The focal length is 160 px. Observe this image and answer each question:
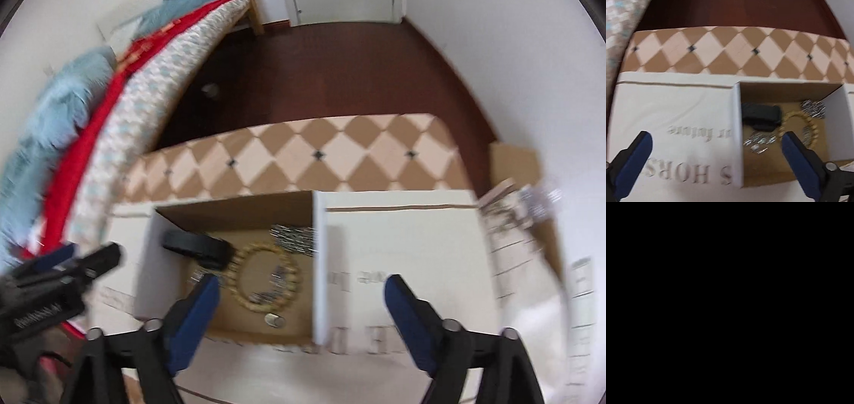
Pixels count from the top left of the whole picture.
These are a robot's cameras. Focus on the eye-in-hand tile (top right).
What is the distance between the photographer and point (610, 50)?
0.927 feet

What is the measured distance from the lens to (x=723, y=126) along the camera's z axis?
243 millimetres

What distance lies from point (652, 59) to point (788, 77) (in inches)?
10.06

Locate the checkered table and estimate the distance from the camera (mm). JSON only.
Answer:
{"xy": [728, 49], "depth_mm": 288}

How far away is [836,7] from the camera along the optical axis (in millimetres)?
904

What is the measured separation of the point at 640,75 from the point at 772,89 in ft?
0.744

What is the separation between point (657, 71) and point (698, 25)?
2.403 feet

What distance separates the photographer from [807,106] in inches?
10.18

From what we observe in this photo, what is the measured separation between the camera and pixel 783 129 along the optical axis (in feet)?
0.800

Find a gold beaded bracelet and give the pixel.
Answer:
[814,125]

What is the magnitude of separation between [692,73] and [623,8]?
31.1 cm

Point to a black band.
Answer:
[761, 113]

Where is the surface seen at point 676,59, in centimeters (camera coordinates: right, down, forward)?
(-9.7, -7.4, 27.2)

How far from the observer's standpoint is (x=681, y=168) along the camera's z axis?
0.215 metres

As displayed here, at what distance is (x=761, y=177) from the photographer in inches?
7.99

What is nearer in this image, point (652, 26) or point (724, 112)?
point (724, 112)

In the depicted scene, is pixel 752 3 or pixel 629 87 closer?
pixel 629 87

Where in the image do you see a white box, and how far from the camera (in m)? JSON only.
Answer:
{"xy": [678, 117], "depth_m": 0.240}

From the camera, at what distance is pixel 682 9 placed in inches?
36.04

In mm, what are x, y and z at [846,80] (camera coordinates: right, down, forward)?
(271, -40, 297)

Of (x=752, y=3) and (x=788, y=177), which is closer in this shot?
(x=788, y=177)
